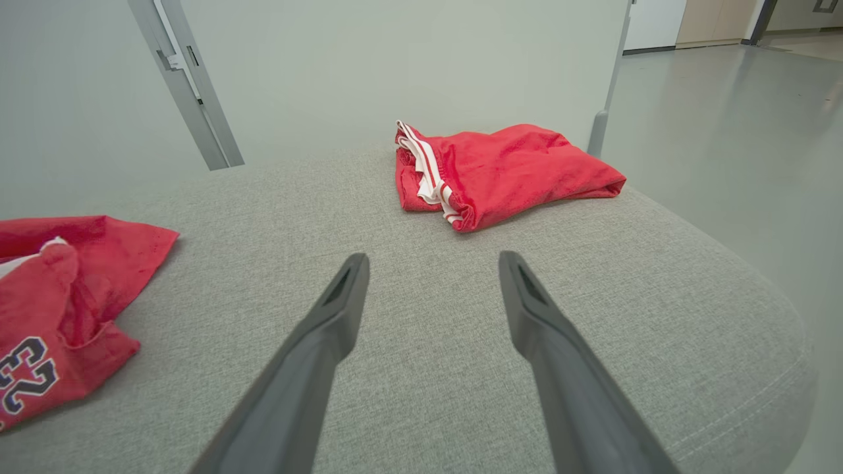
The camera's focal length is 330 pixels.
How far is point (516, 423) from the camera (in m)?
0.17
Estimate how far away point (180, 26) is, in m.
0.57
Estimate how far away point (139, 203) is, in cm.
36.3
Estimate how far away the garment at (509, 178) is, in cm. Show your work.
Real span ≈ 23.1 cm
Edges: (396, 175), (624, 182)
Span in pixels = √((624 - 396)² + (182 - 175)²) = 228 px
Distance from the camera = focal length · real span / span in pixels = 330 · 23.1 / 228 = 33.4 cm
